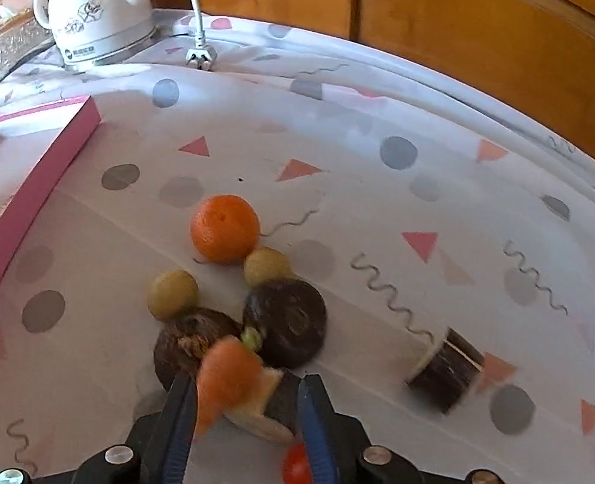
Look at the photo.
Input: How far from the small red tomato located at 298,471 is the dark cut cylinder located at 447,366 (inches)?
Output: Close to 3.1 inches.
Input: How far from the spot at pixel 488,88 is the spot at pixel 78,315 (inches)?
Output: Close to 16.5 inches.
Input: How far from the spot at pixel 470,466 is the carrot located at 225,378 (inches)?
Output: Close to 5.2 inches.
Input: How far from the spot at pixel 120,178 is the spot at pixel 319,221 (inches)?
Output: Close to 6.0 inches.
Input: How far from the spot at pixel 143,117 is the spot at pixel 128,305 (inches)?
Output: Close to 7.9 inches.
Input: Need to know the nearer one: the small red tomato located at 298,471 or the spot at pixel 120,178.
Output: Looks like the small red tomato located at 298,471.
